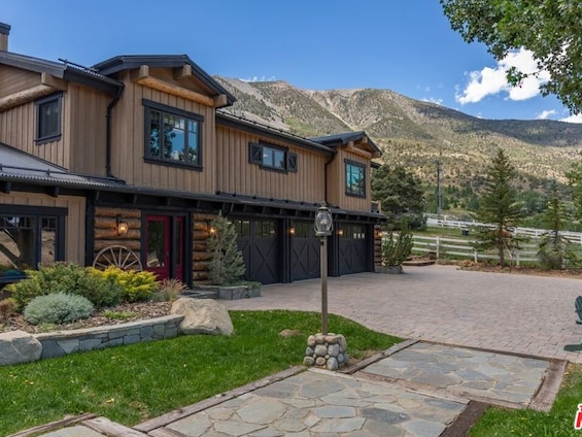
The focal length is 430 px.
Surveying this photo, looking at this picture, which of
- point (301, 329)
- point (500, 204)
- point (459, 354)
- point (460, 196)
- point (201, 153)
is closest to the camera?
point (459, 354)

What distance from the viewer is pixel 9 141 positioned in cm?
1127

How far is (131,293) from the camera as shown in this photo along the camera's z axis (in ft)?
26.1

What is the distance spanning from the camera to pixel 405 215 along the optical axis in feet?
110

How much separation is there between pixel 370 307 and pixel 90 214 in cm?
661

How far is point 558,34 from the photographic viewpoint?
6.48 metres

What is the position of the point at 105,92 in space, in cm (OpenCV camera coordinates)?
(-445, -303, 1043)

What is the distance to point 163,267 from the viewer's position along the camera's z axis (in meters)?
11.2

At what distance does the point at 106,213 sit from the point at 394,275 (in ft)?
40.3

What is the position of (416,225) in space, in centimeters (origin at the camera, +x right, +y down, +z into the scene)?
(1026, 55, 3519)

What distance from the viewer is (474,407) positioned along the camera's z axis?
422cm

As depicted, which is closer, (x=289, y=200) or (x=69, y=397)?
(x=69, y=397)

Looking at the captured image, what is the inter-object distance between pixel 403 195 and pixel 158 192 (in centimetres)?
2848

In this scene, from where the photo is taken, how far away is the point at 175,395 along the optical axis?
4387 millimetres

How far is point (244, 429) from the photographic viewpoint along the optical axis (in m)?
3.71

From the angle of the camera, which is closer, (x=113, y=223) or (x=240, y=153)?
(x=113, y=223)

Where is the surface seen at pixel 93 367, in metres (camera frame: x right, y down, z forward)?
(-2.28, 1.71, 5.00)

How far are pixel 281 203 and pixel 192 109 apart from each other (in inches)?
167

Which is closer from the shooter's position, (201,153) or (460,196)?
(201,153)

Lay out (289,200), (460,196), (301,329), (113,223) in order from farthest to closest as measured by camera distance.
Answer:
(460,196) → (289,200) → (113,223) → (301,329)

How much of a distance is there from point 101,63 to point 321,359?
899 cm

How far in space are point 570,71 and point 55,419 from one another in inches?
394

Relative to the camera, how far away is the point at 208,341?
6.29 metres
